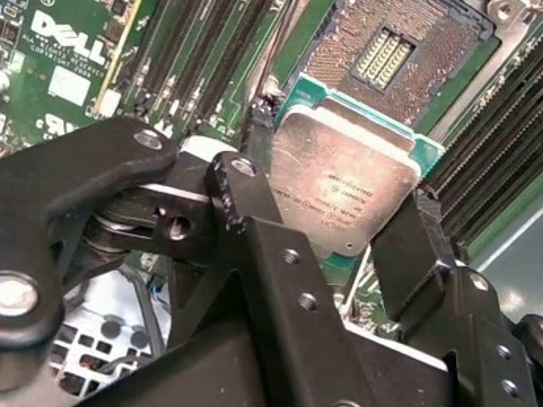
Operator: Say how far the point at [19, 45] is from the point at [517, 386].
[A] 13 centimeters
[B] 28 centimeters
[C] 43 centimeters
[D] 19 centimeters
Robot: [D] 19 centimeters
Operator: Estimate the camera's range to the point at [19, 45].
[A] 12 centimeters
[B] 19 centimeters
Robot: [B] 19 centimeters
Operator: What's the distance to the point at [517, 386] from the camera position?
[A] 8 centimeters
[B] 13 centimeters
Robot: [A] 8 centimeters
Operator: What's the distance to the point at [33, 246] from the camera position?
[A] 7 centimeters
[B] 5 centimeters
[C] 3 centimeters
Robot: [A] 7 centimeters
